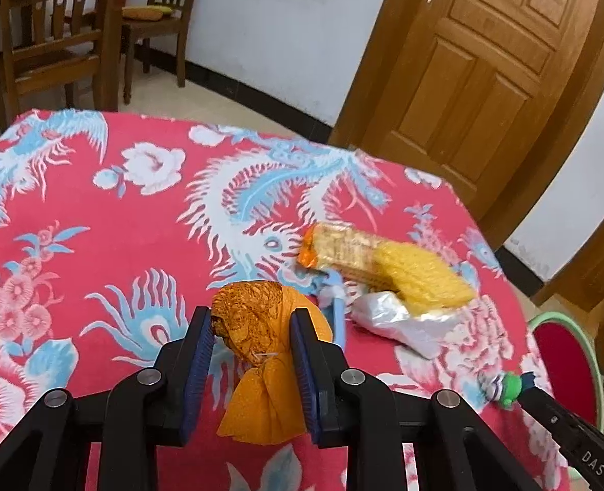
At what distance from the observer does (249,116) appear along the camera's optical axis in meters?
1.534

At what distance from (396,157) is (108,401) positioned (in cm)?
167.4

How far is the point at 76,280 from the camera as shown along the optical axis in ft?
0.514

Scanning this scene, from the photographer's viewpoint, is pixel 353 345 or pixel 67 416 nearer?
pixel 67 416

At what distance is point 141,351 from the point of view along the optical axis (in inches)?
5.82

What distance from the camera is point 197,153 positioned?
10.95 inches

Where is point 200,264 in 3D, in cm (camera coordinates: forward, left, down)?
(19.9, 6.6, 1.3)

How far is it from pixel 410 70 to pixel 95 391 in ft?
5.275

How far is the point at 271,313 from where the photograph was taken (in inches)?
4.75

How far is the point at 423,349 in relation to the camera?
203mm

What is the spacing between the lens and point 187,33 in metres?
1.345

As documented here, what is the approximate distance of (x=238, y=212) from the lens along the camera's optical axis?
0.243m

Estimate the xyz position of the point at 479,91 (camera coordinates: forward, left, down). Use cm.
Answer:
(117.8, -85.3, -68.8)

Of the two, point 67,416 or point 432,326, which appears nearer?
point 67,416

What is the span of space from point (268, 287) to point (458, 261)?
0.830 feet

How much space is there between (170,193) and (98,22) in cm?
94.9

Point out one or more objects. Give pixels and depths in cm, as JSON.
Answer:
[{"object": "orange wrapper", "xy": [261, 345], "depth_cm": 11.5}]

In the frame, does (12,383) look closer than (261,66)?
Yes
